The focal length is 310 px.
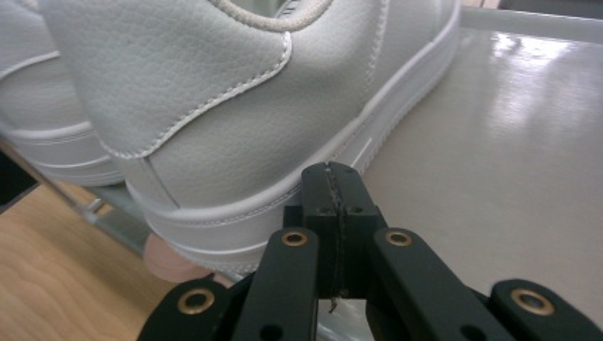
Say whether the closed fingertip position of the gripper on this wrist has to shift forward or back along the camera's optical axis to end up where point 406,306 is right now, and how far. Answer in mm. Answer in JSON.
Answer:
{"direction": "back", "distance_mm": 57}

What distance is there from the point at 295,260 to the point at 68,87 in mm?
119

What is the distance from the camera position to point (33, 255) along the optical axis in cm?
36.6

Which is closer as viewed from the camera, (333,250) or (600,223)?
(333,250)

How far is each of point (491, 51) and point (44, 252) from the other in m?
0.500

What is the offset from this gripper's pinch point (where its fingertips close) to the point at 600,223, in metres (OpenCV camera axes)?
(0.122, 0.017, 0.022)

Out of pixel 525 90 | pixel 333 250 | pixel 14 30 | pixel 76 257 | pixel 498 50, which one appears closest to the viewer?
pixel 333 250

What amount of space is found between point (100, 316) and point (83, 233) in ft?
0.382

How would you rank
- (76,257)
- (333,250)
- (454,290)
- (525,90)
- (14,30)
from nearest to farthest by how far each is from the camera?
1. (454,290)
2. (333,250)
3. (14,30)
4. (525,90)
5. (76,257)

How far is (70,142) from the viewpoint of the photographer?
0.134 m

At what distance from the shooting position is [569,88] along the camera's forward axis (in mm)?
183

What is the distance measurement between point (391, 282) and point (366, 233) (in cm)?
1.7

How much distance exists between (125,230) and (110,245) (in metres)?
0.023

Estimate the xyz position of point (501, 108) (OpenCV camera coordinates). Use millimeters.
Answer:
(120, -37, 184)

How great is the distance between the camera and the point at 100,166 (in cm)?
14.5

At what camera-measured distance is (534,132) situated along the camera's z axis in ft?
0.555

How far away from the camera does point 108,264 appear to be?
34.6cm

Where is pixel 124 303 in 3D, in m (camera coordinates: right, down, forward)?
(-0.181, 0.137, 0.315)

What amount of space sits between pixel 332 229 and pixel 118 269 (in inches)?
13.78

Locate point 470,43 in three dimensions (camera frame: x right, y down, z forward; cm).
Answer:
(12.4, -9.3, 22.5)

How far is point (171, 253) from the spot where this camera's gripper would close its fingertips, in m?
0.252

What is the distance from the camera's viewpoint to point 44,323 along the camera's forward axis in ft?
1.023

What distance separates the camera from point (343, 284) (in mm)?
79

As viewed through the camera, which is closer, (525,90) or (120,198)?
(120,198)

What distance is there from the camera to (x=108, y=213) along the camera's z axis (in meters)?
0.386

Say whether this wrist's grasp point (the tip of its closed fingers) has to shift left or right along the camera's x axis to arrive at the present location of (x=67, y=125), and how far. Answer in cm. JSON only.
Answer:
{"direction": "left", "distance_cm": 10.7}

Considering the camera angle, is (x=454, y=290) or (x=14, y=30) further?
(x=14, y=30)
